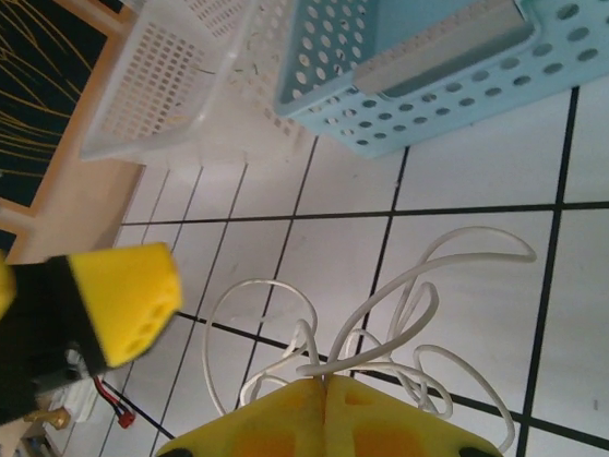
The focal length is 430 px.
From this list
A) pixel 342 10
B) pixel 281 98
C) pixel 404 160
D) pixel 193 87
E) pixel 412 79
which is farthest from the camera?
pixel 193 87

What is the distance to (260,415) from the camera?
0.074 metres

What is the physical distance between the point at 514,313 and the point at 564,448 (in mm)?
59

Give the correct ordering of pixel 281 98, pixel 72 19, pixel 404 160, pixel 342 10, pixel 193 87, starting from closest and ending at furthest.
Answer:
pixel 281 98 → pixel 404 160 → pixel 342 10 → pixel 193 87 → pixel 72 19

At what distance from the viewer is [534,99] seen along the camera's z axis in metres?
0.232

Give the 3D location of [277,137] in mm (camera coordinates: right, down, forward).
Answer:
(-22, -76, 365)

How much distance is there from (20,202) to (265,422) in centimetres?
70.7

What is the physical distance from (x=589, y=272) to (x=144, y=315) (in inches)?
7.67

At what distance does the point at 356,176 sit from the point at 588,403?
201mm

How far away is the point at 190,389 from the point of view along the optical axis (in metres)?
0.367

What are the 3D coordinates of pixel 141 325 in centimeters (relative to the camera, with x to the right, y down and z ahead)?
(-7.1, 4.2, 18.8)

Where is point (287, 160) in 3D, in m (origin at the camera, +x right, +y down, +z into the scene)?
(-0.015, -0.061, 0.392)

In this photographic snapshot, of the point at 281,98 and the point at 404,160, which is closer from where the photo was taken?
the point at 281,98

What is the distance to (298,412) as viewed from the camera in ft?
0.242

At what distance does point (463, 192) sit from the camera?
0.246 m

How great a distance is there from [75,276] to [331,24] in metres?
0.244

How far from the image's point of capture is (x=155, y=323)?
0.632ft

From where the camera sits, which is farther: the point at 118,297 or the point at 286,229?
the point at 286,229

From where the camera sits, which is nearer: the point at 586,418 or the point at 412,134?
the point at 586,418

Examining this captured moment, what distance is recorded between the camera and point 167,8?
584 millimetres

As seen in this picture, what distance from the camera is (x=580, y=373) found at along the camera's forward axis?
6.77 inches

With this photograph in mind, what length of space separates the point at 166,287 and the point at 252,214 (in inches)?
8.62

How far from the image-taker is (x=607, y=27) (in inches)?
7.22
